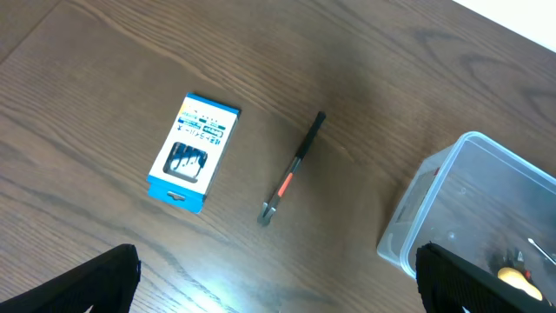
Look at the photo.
Tell me how far into the scene the blue-and-white box at (182, 174) sits, measured from the camera. Report lengths in cm. That's 37.2 centimeters.
Set the gripper width for the blue-and-white box at (182, 174): how wide is it (cm)? About 7.8 centimeters, judging by the image.
Give the depth of the container at (478, 204) relative to the camera. Report lengths in cm. That's 41.0 centimeters.
Give me the longest visible dimension of the blue-and-white box at (182, 174). Report lengths in cm. It measures roughly 14.9 centimeters.
